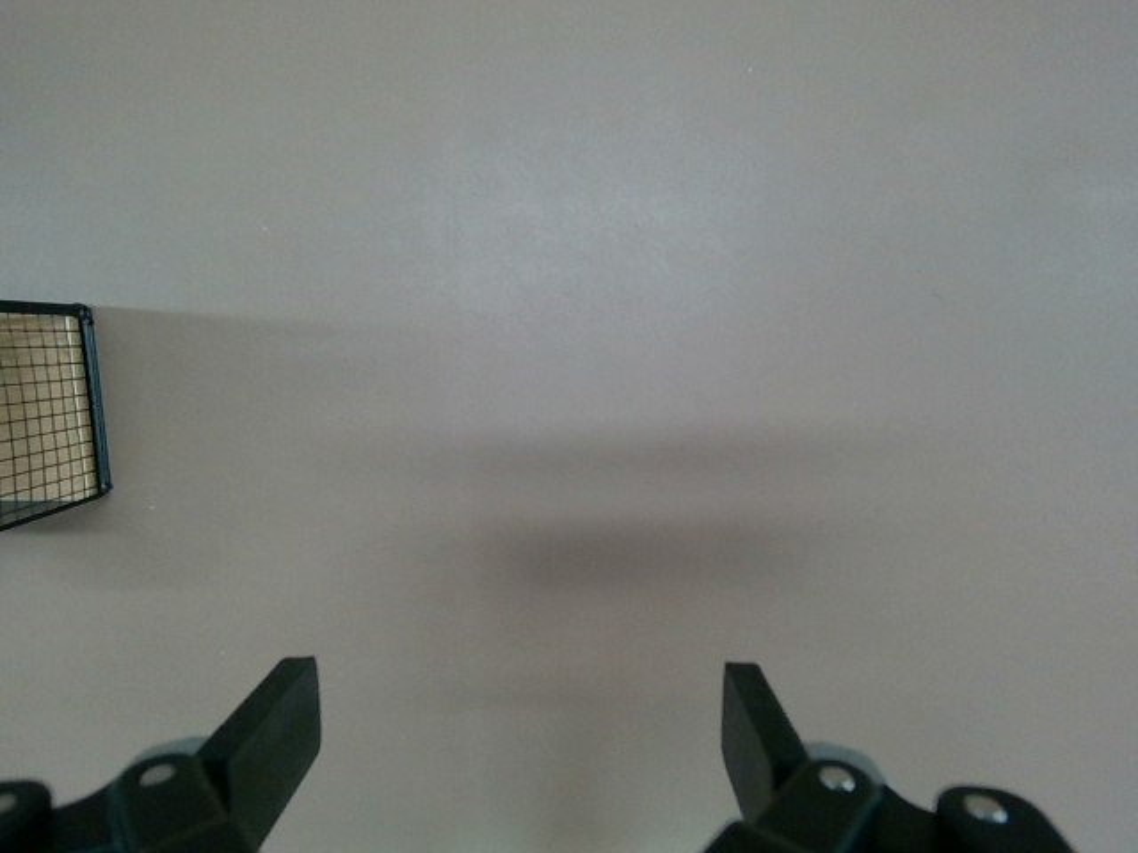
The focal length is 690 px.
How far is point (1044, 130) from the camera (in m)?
0.507
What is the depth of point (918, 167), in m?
0.514
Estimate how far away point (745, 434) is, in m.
0.549
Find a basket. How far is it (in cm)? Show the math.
Location: (45, 409)
Edge pixels: (56, 304), (56, 510)
Span in pixels = 510 - 304 = 206 px
Real span ≈ 16.3 cm
Distance = focal length × real span / span in pixels = 690 × 16.3 / 206 = 54.6 cm
